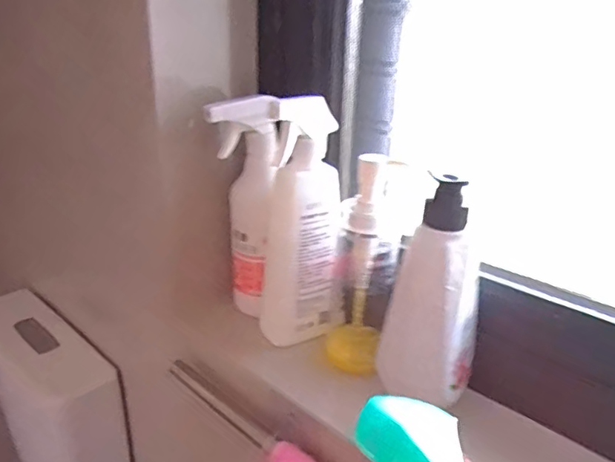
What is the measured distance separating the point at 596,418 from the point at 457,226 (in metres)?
0.175

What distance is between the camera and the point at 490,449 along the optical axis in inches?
18.63

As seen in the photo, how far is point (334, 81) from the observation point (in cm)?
52.6

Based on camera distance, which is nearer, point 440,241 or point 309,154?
point 440,241

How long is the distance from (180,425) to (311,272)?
672 mm

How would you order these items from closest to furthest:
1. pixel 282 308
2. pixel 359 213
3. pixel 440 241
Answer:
pixel 440 241 → pixel 359 213 → pixel 282 308

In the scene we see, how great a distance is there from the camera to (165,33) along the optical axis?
468 mm

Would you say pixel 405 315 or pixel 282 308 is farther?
pixel 282 308

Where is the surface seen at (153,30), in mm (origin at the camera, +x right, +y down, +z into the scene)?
(-139, -182, 445)

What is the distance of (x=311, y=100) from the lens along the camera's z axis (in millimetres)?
443

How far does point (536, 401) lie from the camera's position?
0.417m

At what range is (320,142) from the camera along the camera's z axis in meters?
0.457

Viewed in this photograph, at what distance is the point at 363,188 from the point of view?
1.409 feet

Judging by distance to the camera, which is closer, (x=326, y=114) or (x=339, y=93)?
(x=326, y=114)

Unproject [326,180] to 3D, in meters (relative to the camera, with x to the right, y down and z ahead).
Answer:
(0.017, -0.046, 0.467)

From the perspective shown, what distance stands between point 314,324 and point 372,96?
237 mm

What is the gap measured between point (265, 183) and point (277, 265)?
0.273 feet

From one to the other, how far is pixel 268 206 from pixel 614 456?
33.6 centimetres

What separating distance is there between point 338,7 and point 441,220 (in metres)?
0.258

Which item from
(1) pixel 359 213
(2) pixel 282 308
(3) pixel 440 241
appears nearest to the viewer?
(3) pixel 440 241

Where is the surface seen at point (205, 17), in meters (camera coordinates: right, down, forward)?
(-0.111, -0.230, 0.534)

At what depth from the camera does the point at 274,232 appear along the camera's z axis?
497 millimetres

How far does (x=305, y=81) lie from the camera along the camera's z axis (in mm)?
530
